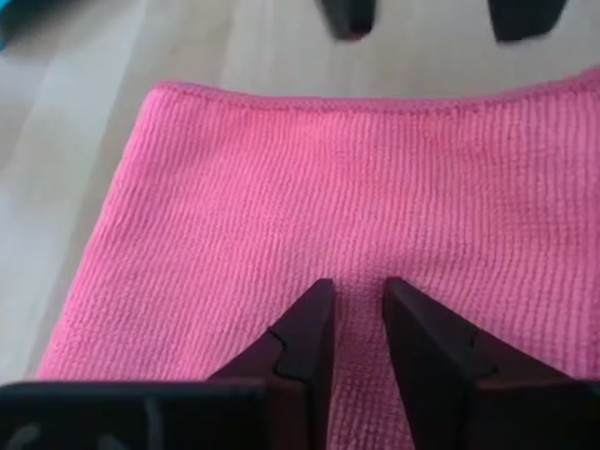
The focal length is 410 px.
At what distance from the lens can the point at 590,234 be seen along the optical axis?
10.0 centimetres

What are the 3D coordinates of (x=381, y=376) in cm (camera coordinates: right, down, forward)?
(2.1, 3.9, 10.2)

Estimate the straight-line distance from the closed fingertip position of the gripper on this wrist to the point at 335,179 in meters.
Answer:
0.039

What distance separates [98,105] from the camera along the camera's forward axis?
0.172 metres

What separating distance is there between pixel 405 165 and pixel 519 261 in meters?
0.042

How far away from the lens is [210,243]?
0.130 metres

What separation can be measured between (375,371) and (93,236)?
0.329 ft

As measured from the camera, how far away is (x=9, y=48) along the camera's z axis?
0.205 metres

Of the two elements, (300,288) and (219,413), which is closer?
(219,413)

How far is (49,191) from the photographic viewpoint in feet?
0.531

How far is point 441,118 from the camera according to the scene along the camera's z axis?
0.403 ft

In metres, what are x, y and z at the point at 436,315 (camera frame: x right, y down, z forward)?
(0.028, 0.018, 0.080)

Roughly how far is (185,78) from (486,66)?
112 millimetres

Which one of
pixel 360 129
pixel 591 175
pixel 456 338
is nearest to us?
pixel 456 338

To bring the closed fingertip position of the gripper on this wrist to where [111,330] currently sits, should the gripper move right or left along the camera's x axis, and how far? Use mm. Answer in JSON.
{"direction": "left", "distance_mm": 74}

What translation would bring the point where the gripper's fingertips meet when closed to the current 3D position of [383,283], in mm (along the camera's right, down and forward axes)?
(6, -4, 1)

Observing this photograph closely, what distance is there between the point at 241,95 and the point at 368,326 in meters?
0.091

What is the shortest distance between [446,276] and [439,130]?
0.150 feet

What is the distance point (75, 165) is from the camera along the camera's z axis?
0.534ft

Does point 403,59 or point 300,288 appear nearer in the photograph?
point 300,288

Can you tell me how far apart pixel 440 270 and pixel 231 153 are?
7.9 cm

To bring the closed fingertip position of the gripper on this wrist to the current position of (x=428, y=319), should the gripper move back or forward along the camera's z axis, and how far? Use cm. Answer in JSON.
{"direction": "back", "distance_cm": 3.1}

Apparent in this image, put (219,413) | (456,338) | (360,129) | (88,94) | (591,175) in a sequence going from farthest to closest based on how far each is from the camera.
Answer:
(88,94), (360,129), (591,175), (456,338), (219,413)

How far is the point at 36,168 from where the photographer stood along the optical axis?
169 mm

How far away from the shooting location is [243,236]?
128 mm

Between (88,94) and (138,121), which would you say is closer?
(138,121)

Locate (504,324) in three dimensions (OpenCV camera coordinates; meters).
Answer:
(0.051, 0.025, 0.098)
